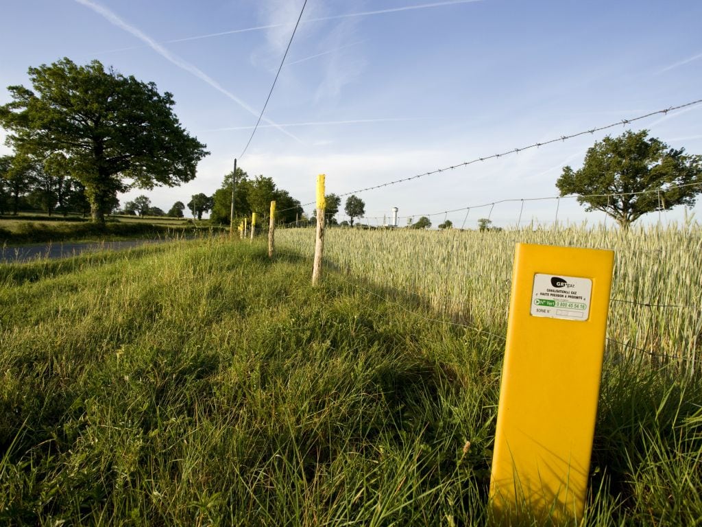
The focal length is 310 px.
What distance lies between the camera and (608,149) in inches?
1027

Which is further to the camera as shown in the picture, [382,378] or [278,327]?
[278,327]

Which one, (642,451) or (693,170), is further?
(693,170)

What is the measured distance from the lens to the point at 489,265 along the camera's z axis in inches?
148

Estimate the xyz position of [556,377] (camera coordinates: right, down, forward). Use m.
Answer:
(0.78, 0.43, 1.18)

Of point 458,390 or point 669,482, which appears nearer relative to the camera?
point 669,482

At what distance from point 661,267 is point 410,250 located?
9.96ft

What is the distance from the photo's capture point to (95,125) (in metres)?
23.3

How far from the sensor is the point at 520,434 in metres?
1.21

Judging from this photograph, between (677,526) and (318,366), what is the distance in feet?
6.02

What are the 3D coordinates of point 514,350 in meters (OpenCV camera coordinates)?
(0.63, 0.34, 1.19)

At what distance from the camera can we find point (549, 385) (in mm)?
1181

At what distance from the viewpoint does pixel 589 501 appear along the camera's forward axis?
1312 mm

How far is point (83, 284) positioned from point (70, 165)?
2429cm

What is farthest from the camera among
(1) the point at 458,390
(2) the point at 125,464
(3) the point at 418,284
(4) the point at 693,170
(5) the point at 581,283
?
(4) the point at 693,170

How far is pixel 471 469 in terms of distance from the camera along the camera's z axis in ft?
4.58

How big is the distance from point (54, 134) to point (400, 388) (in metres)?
30.5

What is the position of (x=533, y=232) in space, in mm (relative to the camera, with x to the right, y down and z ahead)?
(2348, -394, 4004)

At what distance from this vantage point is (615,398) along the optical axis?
1.73 meters

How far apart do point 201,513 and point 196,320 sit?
247 centimetres

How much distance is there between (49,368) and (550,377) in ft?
11.2

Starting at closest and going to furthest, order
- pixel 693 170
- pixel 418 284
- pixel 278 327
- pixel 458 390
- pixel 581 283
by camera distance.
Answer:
pixel 581 283
pixel 458 390
pixel 278 327
pixel 418 284
pixel 693 170

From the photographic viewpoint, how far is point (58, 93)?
2186 centimetres
